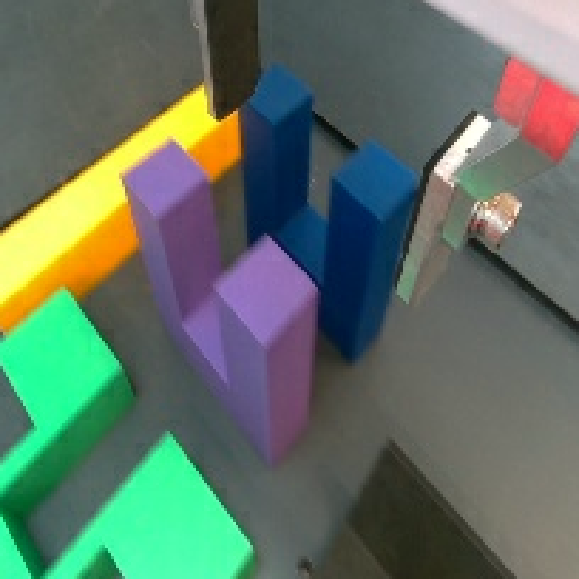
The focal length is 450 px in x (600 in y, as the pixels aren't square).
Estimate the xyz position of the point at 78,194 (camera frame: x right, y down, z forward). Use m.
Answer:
(-0.139, -0.047, 0.288)

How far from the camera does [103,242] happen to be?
28.9 centimetres

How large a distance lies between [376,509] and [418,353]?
0.291 feet

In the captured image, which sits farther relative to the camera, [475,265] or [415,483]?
[475,265]

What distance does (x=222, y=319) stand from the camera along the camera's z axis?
18.9 centimetres

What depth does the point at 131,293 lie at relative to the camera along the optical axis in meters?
0.299

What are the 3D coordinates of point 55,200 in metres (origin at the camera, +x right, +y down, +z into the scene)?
(-0.153, -0.044, 0.286)

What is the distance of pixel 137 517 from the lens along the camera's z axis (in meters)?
0.206

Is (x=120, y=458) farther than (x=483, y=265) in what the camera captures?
No

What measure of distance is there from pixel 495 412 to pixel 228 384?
0.518 ft

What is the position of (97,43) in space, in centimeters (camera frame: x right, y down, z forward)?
(-15.2, -14.6, 34.2)

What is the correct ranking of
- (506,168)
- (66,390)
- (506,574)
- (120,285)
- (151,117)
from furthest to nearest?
(151,117)
(120,285)
(66,390)
(506,574)
(506,168)

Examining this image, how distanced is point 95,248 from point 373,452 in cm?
19.7

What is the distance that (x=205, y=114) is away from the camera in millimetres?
326

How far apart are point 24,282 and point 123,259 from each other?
67 millimetres

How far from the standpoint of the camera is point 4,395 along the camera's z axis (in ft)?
0.866

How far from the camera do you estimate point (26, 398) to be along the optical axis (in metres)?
0.231

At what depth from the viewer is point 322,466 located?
0.818 ft

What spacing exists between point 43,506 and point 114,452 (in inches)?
1.55

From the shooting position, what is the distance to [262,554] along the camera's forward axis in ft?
0.749

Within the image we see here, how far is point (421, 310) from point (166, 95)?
0.251 metres

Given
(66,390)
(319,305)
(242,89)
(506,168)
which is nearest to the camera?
(506,168)

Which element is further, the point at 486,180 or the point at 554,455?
the point at 554,455
